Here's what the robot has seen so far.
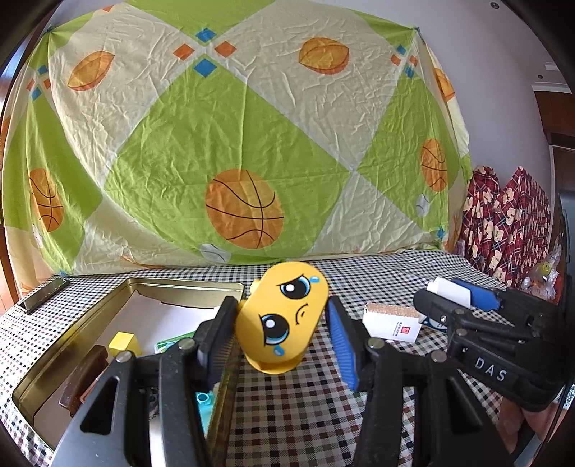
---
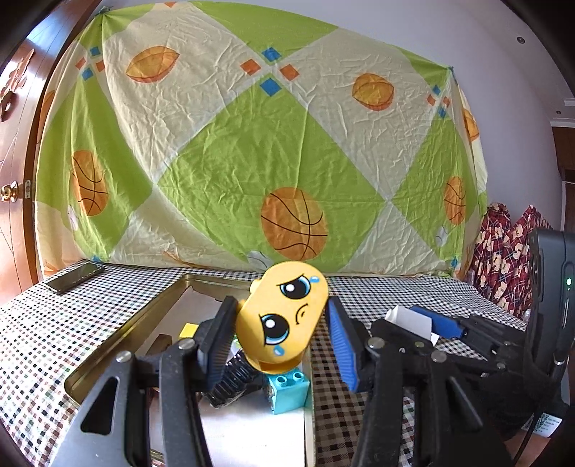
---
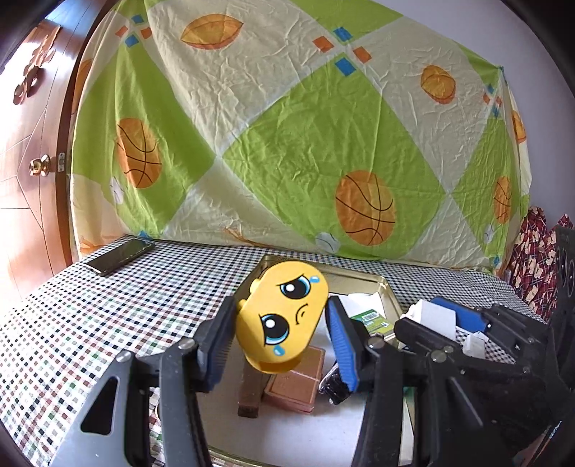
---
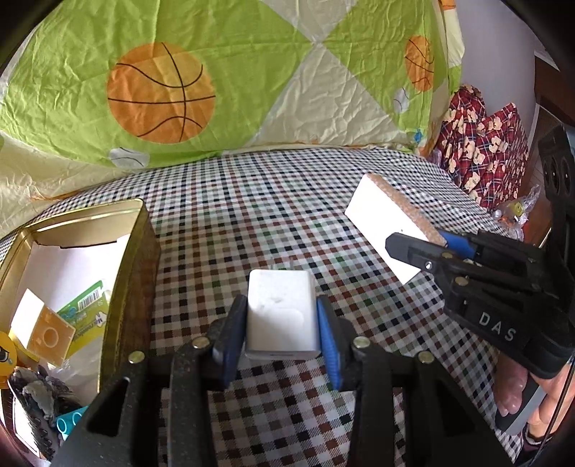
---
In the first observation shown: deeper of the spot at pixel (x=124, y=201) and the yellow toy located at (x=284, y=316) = the spot at pixel (x=124, y=201)
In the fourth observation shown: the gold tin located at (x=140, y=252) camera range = 5.3 inches
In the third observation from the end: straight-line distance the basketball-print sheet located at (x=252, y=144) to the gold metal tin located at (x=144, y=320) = 14.6 inches
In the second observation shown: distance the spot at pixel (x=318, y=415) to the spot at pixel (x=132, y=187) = 20.7 inches
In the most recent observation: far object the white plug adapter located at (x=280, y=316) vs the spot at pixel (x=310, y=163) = the spot at pixel (x=310, y=163)
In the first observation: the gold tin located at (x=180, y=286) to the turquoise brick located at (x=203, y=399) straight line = 8.1 inches
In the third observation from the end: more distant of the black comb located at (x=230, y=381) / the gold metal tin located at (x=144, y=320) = the gold metal tin
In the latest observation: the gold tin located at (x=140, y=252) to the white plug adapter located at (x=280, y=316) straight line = 4.3 inches
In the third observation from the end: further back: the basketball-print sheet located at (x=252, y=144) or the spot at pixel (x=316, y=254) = the spot at pixel (x=316, y=254)
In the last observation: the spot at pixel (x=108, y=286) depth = 4.3 inches
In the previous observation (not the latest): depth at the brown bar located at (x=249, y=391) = 5.3 inches
